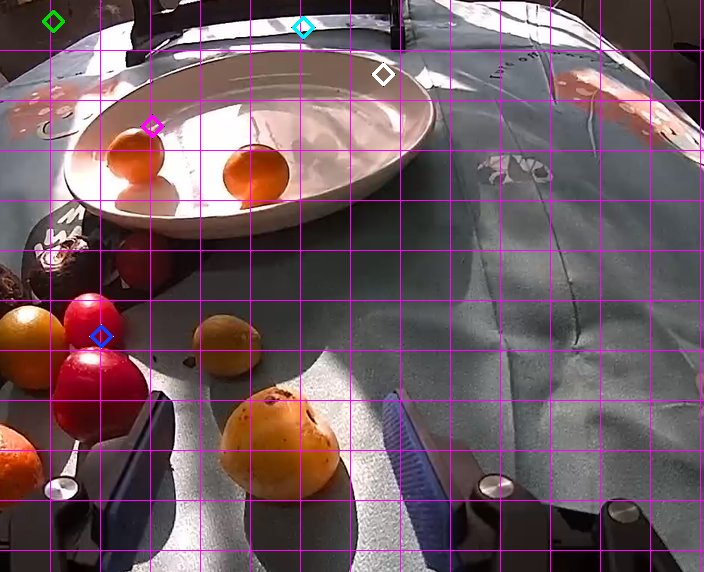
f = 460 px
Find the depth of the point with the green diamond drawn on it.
1026 millimetres.
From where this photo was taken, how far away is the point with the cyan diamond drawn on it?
549 millimetres.
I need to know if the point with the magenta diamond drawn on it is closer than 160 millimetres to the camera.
No.
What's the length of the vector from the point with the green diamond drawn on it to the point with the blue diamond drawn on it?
1448 millimetres.
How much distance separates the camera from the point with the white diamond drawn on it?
338 millimetres.
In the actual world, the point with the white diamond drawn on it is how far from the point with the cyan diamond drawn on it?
292 millimetres.
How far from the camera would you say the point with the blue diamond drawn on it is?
181 millimetres.
